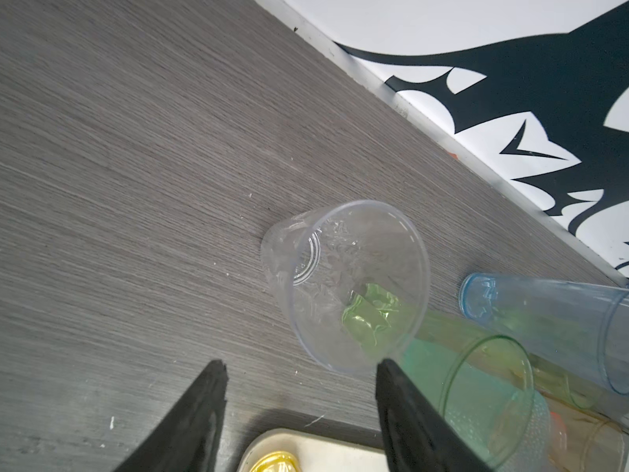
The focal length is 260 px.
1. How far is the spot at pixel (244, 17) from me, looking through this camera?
9.3 inches or so.
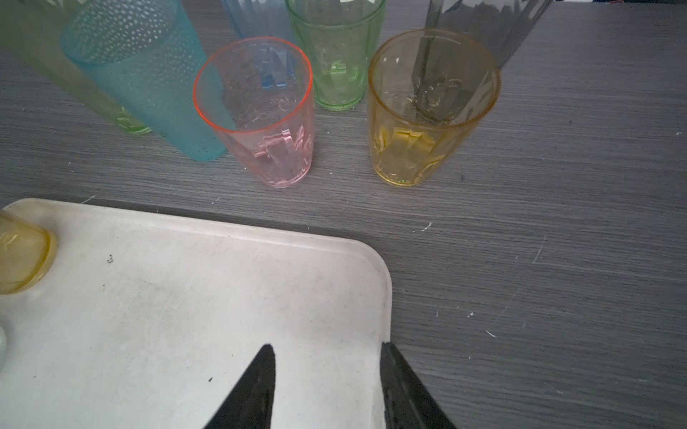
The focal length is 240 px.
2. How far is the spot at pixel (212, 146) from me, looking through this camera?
9.4 inches or so.
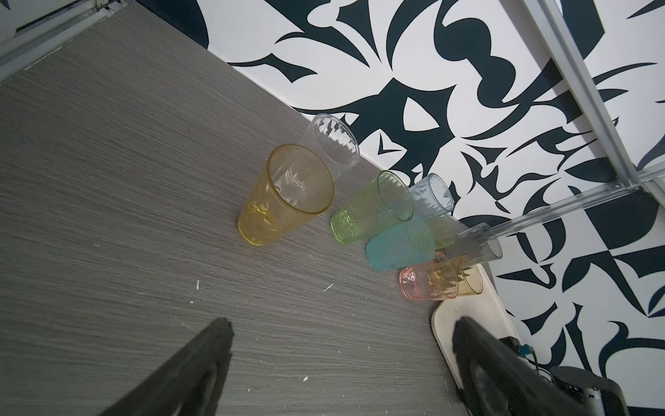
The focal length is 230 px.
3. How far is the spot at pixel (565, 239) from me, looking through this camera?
29.2 inches or so.
